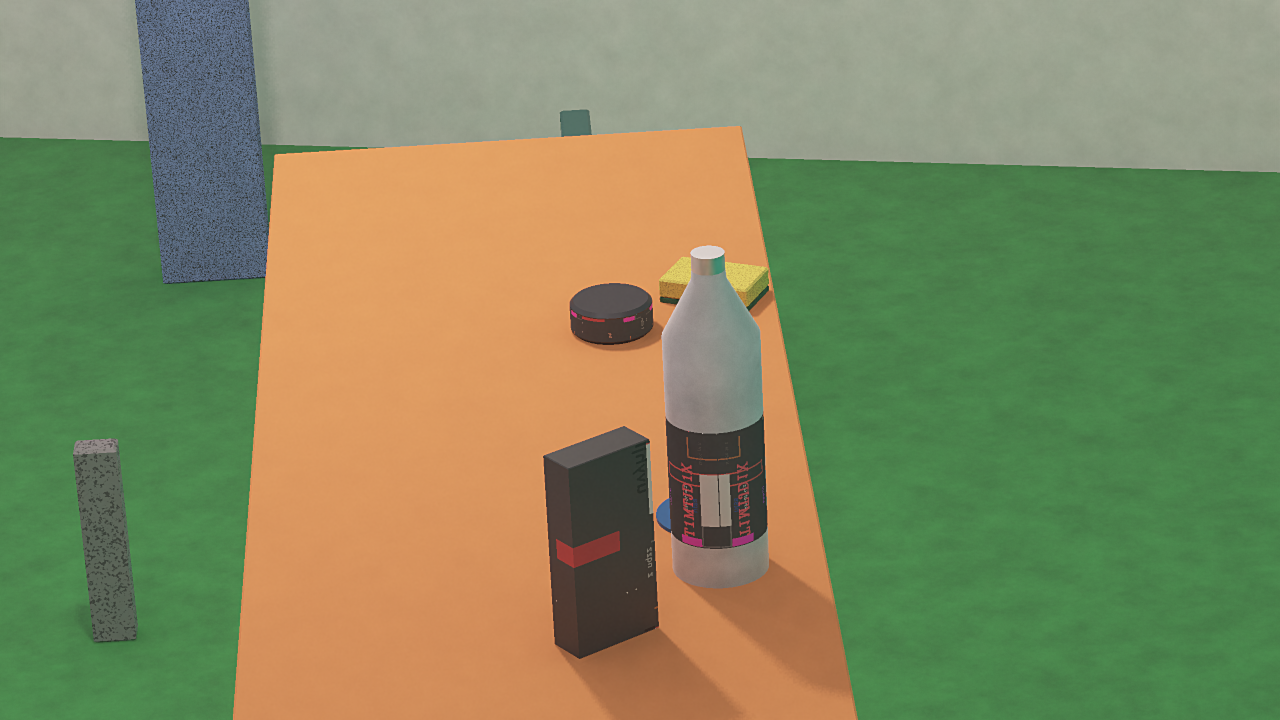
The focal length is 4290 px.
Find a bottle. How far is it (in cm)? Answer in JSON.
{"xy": [715, 431], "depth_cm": 380.2}
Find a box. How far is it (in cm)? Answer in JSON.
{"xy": [601, 541], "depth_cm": 372.9}
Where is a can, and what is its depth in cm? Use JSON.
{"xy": [611, 313], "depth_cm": 434.7}
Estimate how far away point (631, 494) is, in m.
3.734
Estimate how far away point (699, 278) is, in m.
3.774
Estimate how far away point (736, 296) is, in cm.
379.0
